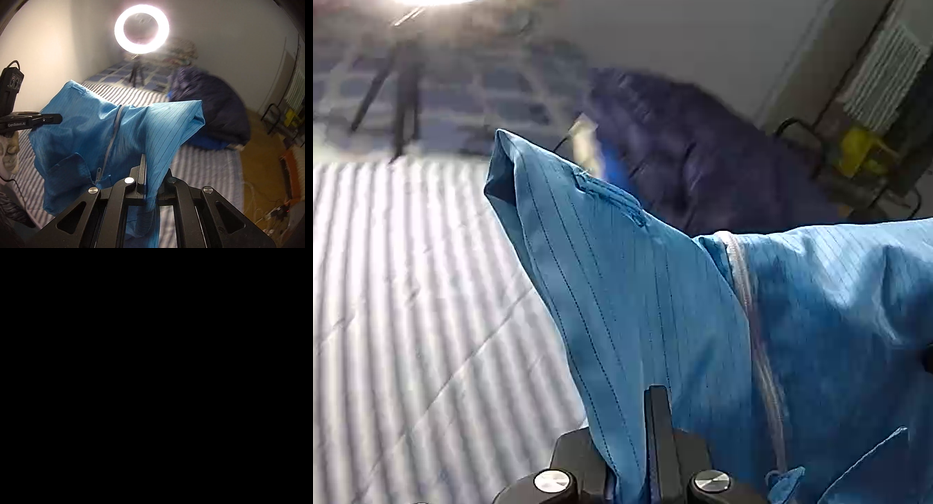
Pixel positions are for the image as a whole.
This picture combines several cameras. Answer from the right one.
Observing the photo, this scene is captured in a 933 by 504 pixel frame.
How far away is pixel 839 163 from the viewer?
2.172m

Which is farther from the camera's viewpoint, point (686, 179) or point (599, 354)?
point (686, 179)

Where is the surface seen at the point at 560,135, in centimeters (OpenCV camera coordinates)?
(-11.4, -21.2, 76.2)

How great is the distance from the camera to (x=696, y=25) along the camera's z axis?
175.1 centimetres

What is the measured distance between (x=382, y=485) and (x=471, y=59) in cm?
97.5

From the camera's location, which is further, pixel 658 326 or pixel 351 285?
pixel 351 285

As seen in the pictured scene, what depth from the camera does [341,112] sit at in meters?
0.541

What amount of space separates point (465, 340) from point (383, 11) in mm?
918

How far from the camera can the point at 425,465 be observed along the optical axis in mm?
243

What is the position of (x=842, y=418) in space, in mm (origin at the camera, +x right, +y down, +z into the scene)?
(101, 74, 168)

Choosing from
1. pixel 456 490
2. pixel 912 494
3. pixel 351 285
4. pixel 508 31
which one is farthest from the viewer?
pixel 508 31

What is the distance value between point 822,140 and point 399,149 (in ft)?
6.258

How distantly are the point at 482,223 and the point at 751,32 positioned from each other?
1.940 metres

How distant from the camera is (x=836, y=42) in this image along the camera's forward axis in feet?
6.861

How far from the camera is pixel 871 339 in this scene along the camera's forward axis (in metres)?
0.166

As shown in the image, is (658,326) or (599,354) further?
(658,326)

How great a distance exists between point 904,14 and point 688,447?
234.0 centimetres

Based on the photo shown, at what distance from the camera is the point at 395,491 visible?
0.219 m

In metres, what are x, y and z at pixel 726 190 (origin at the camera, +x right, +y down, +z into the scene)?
(0.102, -0.062, 0.419)

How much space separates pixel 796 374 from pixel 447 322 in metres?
0.285

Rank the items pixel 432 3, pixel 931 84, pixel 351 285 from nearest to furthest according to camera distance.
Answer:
1. pixel 351 285
2. pixel 432 3
3. pixel 931 84

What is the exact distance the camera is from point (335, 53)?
71.9cm

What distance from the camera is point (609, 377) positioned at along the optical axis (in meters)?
0.092
